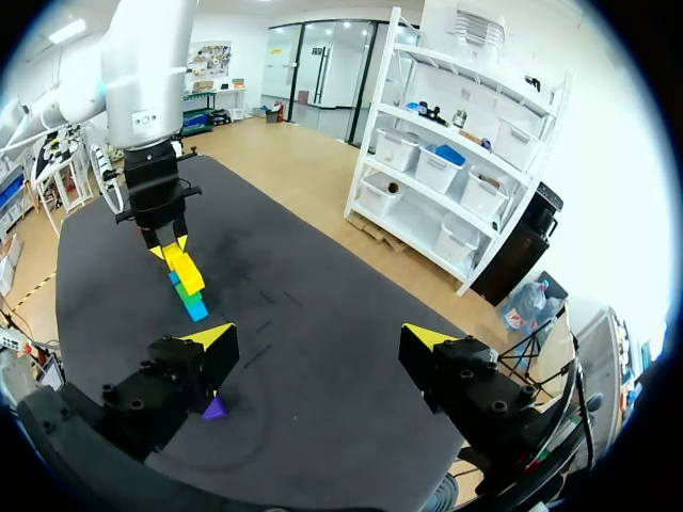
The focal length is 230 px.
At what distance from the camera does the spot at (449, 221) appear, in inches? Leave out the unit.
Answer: 55.8
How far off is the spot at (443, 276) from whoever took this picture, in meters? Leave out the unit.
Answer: 1.547
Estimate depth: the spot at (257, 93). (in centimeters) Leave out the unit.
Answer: 357.0
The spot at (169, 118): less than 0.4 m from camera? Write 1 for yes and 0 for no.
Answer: 1
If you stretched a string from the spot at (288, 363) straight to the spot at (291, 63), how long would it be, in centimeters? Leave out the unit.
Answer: 449.0
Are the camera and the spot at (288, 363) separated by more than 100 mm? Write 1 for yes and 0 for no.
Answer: 1
